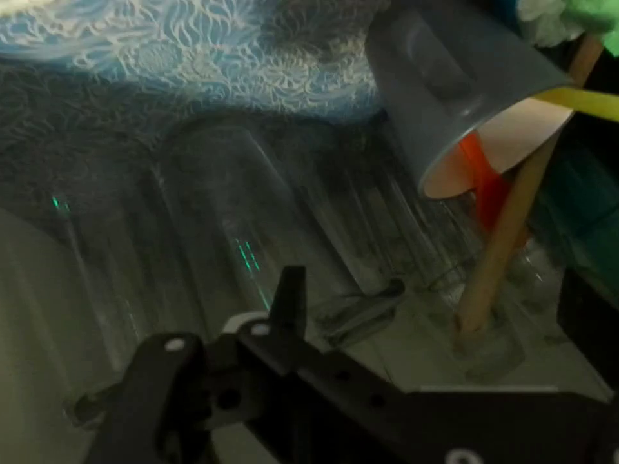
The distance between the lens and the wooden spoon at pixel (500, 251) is 260 mm.
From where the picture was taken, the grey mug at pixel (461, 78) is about 219 mm away.
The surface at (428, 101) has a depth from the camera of 229 mm.
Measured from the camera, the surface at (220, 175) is 280 mm away.
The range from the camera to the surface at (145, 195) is 291 mm.
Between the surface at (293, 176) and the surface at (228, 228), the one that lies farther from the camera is the surface at (293, 176).
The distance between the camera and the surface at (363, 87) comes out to 322 mm.
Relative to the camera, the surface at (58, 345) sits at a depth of 242 mm.
